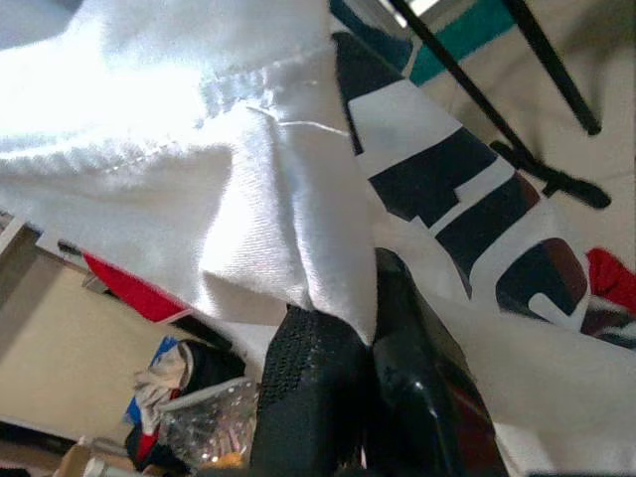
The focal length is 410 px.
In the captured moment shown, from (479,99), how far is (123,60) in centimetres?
86.5

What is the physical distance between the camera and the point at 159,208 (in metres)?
0.077

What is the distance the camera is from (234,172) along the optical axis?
6.3 cm

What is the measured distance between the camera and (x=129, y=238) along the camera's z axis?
3.26 inches

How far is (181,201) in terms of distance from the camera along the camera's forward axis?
2.91 inches

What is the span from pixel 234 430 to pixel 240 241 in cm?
110.6

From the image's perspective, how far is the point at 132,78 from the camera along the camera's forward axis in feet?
0.234

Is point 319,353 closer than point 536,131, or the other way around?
point 319,353

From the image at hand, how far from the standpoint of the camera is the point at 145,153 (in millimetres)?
69

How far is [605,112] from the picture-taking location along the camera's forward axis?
0.872 meters

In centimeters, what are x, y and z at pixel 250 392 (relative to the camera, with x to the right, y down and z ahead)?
(-17.4, 39.4, 102.9)

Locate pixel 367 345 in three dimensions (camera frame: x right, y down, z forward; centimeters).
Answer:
(0.8, 1.6, 6.2)

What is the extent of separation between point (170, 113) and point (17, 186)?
45 mm

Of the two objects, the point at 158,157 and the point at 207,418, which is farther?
the point at 207,418

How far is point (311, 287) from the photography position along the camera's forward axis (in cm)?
6.2

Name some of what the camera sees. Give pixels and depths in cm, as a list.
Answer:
- white shirt fabric [200,200]: 7.1 cm

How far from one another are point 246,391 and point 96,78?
3.450 ft

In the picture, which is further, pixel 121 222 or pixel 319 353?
pixel 121 222
